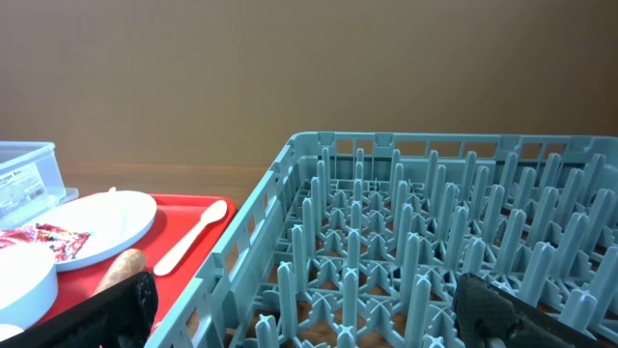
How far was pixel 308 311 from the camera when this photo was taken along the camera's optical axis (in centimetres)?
31.0

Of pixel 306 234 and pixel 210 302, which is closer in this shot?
pixel 210 302

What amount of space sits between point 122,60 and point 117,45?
0.027 meters

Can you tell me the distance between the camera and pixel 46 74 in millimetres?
654

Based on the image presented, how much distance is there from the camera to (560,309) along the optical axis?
0.293 metres

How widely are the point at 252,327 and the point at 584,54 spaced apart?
0.632 m

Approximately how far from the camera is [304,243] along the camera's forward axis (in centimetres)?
31.6

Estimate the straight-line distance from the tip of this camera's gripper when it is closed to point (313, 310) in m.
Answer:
0.217

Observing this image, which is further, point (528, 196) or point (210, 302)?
point (528, 196)

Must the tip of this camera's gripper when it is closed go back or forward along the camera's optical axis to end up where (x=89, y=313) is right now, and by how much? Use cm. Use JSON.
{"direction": "back", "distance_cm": 2.8}

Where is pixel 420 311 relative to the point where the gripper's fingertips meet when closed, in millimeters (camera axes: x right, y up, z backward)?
(87, -70, -141)

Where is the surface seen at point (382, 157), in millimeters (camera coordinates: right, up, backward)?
(129, 27, -525)

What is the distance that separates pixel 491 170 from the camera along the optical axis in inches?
19.21

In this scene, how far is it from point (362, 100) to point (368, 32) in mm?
115

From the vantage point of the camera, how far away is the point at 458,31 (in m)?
0.510

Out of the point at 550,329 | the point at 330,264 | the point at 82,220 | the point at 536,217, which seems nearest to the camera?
the point at 550,329

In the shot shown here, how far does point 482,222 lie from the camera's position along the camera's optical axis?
1.391 feet

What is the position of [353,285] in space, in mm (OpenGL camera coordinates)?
(38, -89, -246)

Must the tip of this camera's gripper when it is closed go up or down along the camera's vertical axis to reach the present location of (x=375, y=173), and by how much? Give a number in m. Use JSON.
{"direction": "up", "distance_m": 0.034}

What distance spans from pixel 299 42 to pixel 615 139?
0.502 m

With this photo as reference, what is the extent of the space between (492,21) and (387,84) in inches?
7.31

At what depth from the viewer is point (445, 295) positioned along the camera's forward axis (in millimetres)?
312

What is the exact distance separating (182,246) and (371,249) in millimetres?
243

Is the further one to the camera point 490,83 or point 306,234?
point 490,83

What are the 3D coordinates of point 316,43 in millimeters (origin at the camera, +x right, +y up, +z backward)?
(18, 229, -550)

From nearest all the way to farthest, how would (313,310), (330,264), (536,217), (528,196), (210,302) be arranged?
(210,302), (313,310), (330,264), (536,217), (528,196)

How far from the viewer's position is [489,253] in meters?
0.368
